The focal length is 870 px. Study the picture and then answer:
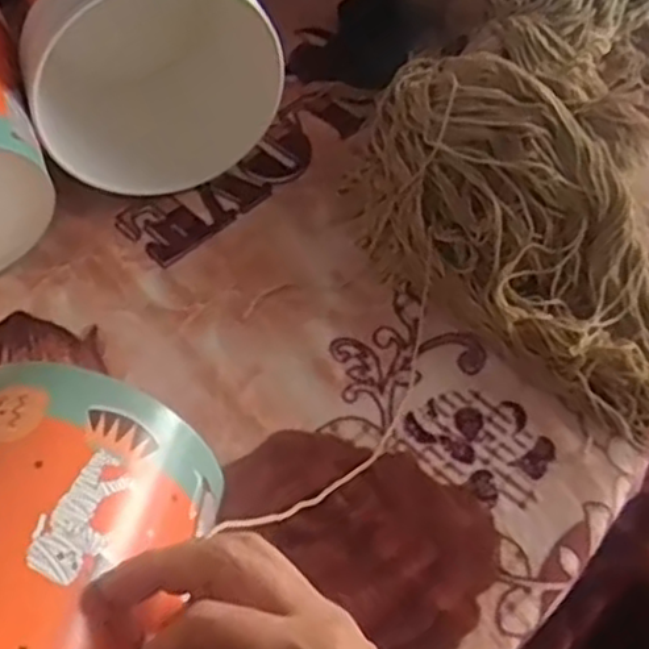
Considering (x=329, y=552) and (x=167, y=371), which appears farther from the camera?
(x=167, y=371)

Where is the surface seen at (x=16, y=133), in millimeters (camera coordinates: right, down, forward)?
(-181, -112, 500)

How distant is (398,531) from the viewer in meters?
0.479

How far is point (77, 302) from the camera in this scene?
556 mm

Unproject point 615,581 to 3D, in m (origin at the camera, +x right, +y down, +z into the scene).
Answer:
(0.180, 0.157, 0.553)

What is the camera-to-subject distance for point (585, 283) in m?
0.550

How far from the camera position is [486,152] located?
555 millimetres

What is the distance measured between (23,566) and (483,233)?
34.6 cm

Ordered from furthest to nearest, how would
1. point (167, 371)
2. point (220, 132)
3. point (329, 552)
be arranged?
point (220, 132)
point (167, 371)
point (329, 552)

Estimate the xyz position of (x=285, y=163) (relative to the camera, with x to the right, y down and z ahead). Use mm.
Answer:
(-29, -120, 635)

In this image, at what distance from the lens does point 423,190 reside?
572 mm

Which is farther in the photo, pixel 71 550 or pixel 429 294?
pixel 429 294

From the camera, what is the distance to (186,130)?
0.713 metres

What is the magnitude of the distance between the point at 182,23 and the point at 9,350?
0.294m

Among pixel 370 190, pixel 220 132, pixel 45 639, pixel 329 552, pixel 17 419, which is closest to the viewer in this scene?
pixel 45 639

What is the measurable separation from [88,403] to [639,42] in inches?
21.26

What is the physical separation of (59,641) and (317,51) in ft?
1.776

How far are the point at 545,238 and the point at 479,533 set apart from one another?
18.9cm

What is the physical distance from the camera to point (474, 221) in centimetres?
55.4

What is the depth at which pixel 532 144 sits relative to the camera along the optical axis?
54.8 centimetres

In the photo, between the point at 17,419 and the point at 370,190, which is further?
the point at 370,190

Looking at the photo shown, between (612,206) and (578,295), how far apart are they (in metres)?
0.061

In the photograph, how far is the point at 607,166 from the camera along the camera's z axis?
55.4cm
